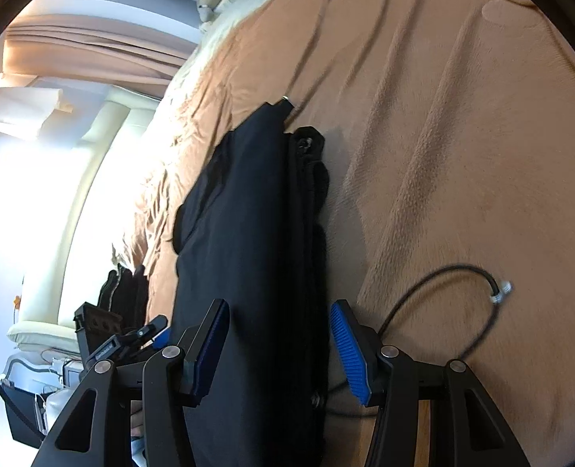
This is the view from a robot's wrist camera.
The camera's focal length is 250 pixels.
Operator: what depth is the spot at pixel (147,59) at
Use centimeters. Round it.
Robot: It's roughly 106 cm from the lens.
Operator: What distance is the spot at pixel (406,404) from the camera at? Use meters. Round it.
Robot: It's roughly 0.05 m from the lens.
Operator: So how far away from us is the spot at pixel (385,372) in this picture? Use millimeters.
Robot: The camera is 68 mm from the spot at pixel (385,372).
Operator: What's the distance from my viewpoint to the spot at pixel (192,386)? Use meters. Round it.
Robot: 0.06 m or so.
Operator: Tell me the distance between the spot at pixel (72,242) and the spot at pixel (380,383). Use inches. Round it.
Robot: Straight line: 47 in.
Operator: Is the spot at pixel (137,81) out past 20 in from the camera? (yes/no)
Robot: Yes
